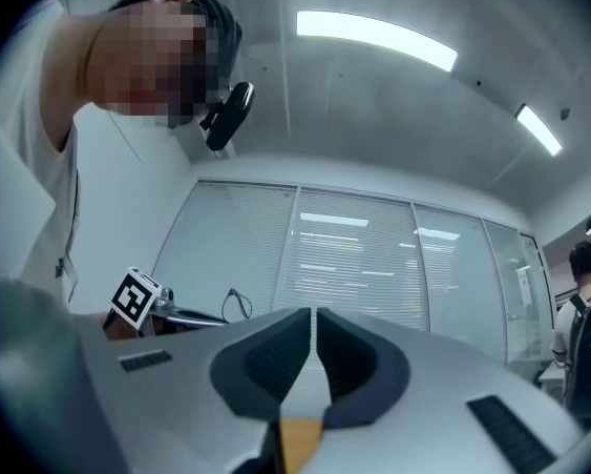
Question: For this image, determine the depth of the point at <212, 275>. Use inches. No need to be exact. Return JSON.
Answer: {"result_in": 42}

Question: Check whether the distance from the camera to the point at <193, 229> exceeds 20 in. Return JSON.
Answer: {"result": true}

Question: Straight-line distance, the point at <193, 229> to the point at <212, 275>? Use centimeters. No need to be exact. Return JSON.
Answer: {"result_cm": 47}

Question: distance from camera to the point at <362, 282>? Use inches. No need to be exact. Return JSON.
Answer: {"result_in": 39}

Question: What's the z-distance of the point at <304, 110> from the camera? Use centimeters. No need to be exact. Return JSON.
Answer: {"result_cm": 157}

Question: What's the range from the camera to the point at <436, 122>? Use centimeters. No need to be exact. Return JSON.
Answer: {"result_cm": 128}

